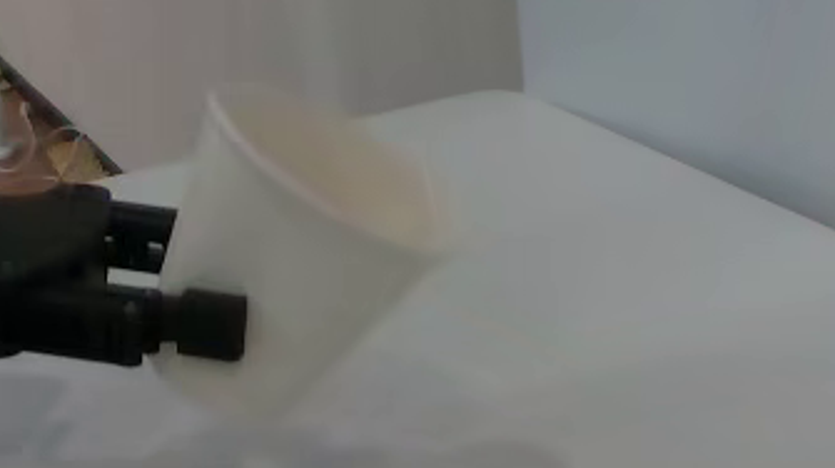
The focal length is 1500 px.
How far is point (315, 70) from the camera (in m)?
1.506
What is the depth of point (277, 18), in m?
1.556
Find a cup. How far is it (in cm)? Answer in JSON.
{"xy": [307, 217], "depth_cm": 39.4}
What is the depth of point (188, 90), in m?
1.899
